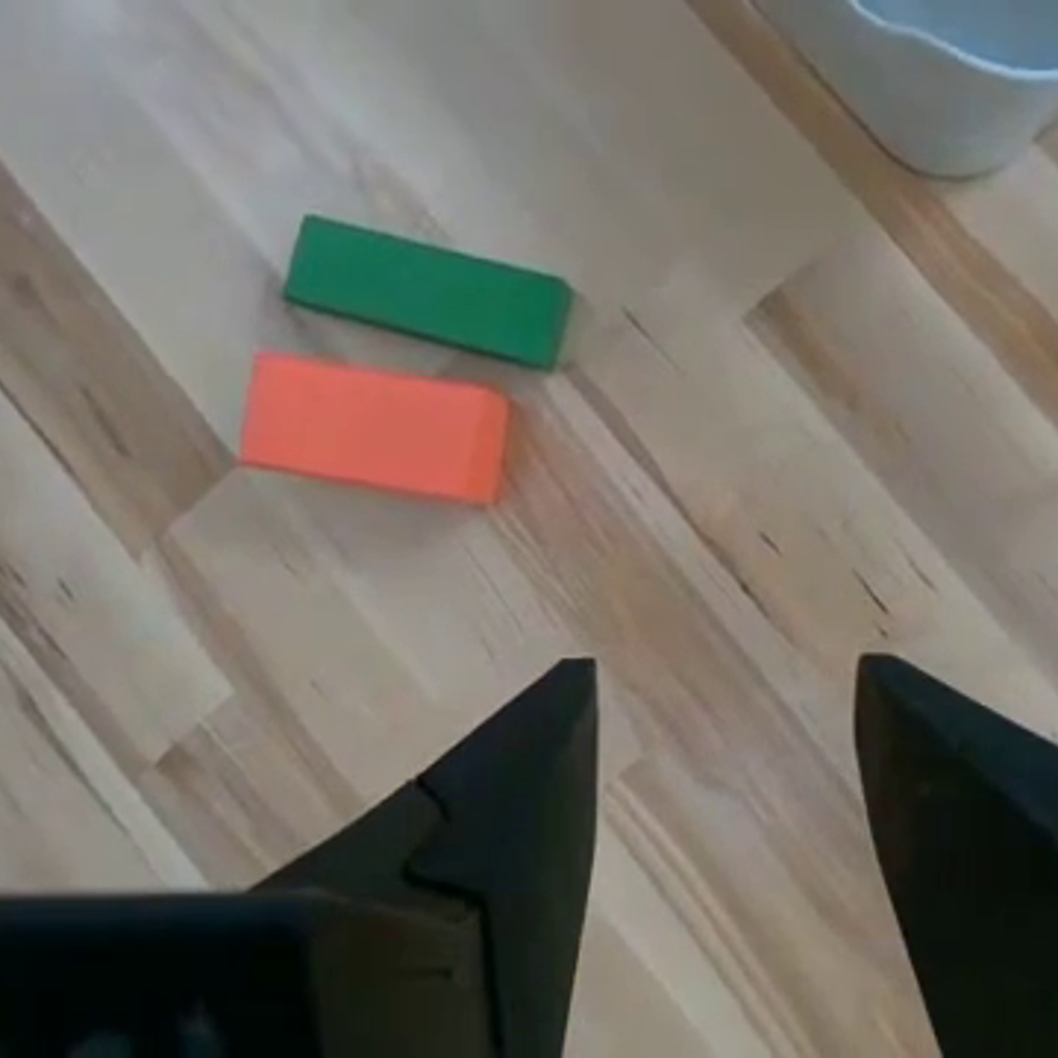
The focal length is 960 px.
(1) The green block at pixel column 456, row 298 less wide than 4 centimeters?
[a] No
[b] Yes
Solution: b
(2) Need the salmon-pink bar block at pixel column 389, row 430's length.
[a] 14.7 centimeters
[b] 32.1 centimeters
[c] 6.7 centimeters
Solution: c
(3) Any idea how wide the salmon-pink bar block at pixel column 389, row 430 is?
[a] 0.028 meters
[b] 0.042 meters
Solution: a
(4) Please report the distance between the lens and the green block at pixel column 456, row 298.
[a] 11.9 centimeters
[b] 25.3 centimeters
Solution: b
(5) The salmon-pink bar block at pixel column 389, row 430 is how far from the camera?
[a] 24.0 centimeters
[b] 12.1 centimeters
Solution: a
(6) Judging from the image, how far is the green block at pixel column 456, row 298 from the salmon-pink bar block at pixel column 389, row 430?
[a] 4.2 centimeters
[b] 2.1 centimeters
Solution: a
